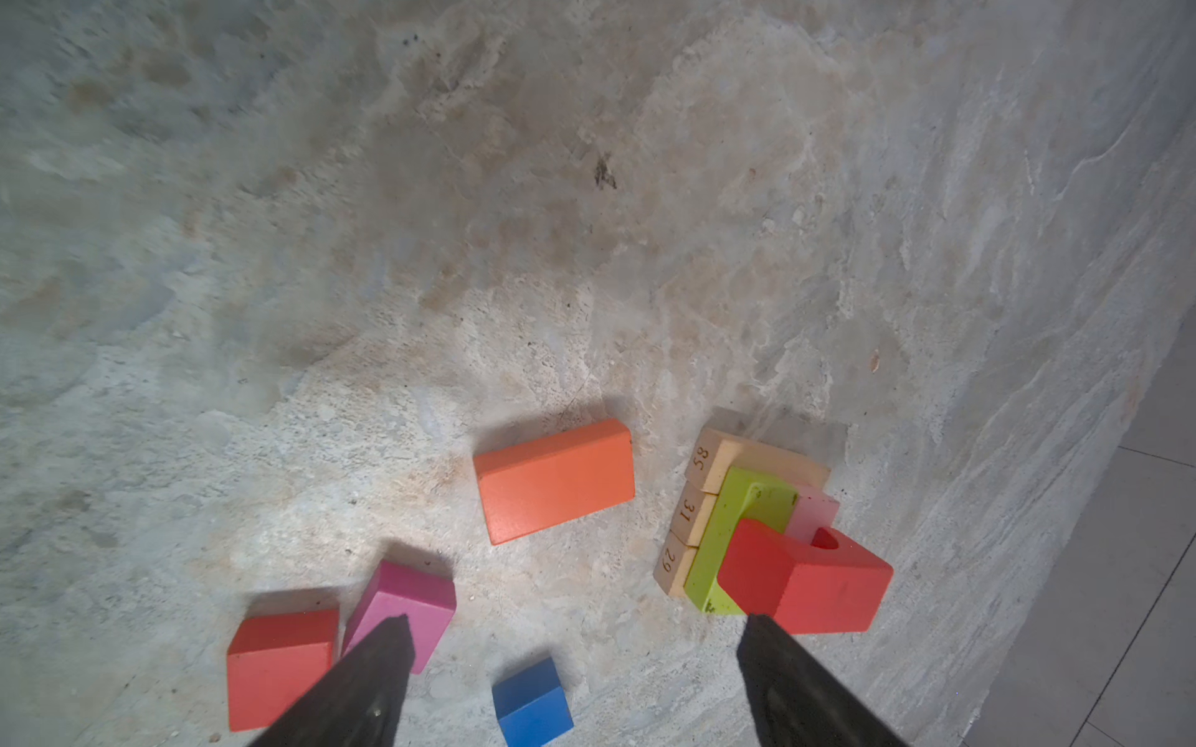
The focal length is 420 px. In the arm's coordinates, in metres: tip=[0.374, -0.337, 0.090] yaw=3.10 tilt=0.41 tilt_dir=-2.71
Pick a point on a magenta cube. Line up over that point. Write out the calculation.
Magenta cube: at (408, 592)
Spot straight below the gripper: (507, 497)
Error right in the picture ≈ -0.036 m
Error up in the picture ≈ -0.031 m
Picture right, in the arm's axes = (cos(yaw), sin(yaw)) = (cos(3.10), sin(3.10)) = (-0.999, 0.042)
Picture up, in the arm's axes = (-sin(yaw), cos(yaw)) = (-0.042, -0.999)
Move = error right * picture right + error up * picture up = -0.036 * (-0.999, 0.042) + (-0.031) * (-0.042, -0.999) = (0.037, 0.029) m
New position = tip + move = (0.374, -0.337) + (0.037, 0.029) = (0.411, -0.308) m
Distance to move = sqrt(0.037^2 + 0.029^2) = 0.047 m
Already lined up (within 0.02 m)? 0.047 >= 0.02, so no
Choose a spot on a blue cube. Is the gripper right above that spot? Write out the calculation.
Blue cube: at (529, 696)
Spot straight below the gripper: (507, 497)
Error right in the picture ≈ 0.008 m
Error up in the picture ≈ -0.097 m
Picture right, in the arm's axes = (cos(yaw), sin(yaw)) = (cos(3.10), sin(3.10)) = (-0.999, 0.042)
Picture up, in the arm's axes = (-sin(yaw), cos(yaw)) = (-0.042, -0.999)
Move = error right * picture right + error up * picture up = 0.008 * (-0.999, 0.042) + (-0.097) * (-0.042, -0.999) = (-0.004, 0.097) m
New position = tip + move = (0.374, -0.337) + (-0.004, 0.097) = (0.370, -0.240) m
Distance to move = sqrt((-0.004)^2 + 0.097^2) = 0.097 m
Lined up (within 0.02 m)? 0.097 >= 0.02, so no
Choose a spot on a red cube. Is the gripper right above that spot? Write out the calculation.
Red cube: at (820, 584)
Spot straight below the gripper: (507, 497)
Error right in the picture ≈ 0.107 m
Error up in the picture ≈ -0.032 m
Picture right, in the arm's axes = (cos(yaw), sin(yaw)) = (cos(3.10), sin(3.10)) = (-0.999, 0.042)
Picture up, in the arm's axes = (-sin(yaw), cos(yaw)) = (-0.042, -0.999)
Move = error right * picture right + error up * picture up = 0.107 * (-0.999, 0.042) + (-0.032) * (-0.042, -0.999) = (-0.106, 0.036) m
New position = tip + move = (0.374, -0.337) + (-0.106, 0.036) = (0.268, -0.301) m
Distance to move = sqrt((-0.106)^2 + 0.036^2) = 0.112 m
Lined up (within 0.02 m)? 0.112 >= 0.02, so no
